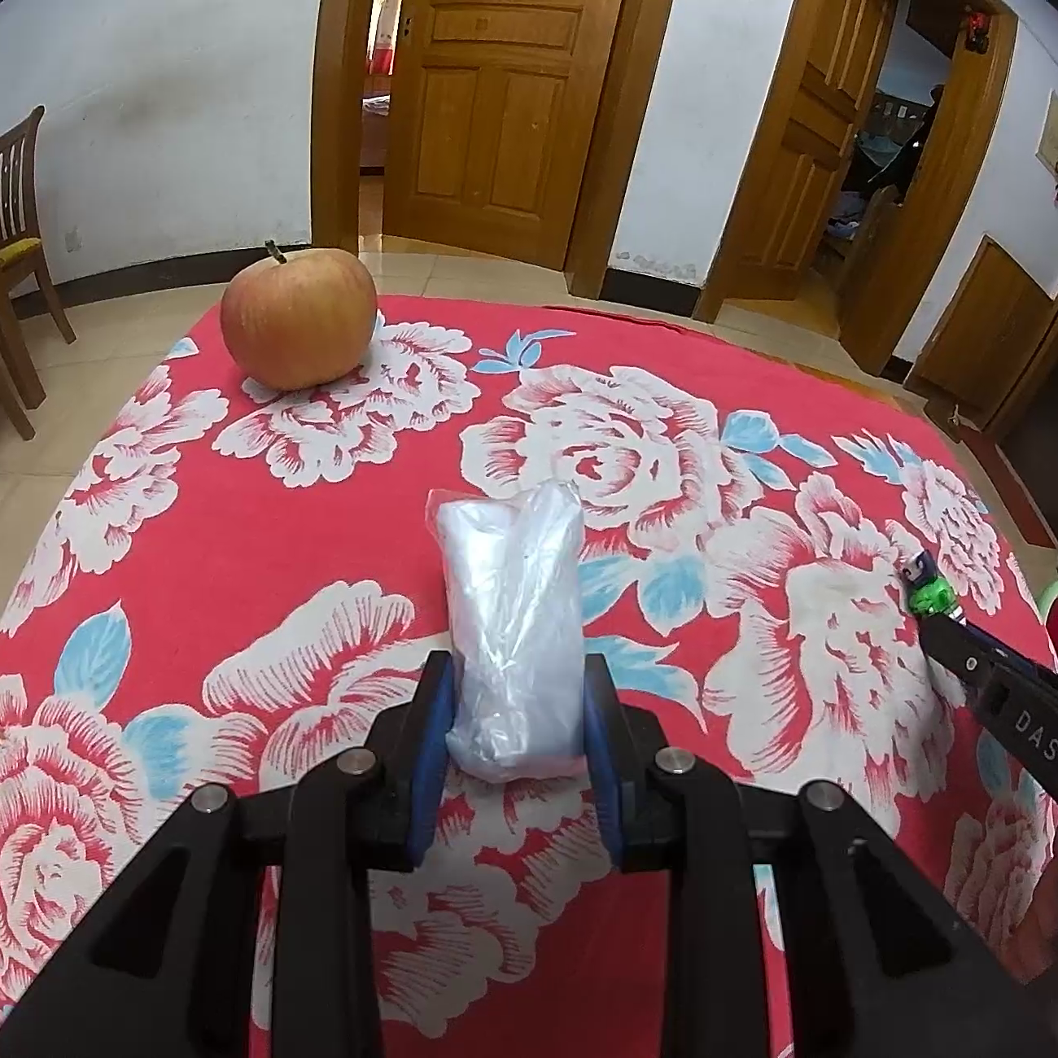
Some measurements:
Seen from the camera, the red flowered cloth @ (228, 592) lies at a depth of 14.0 centimeters.
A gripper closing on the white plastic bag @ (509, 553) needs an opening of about 2.9 centimeters.
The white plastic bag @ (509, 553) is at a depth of 11.5 centimeters.
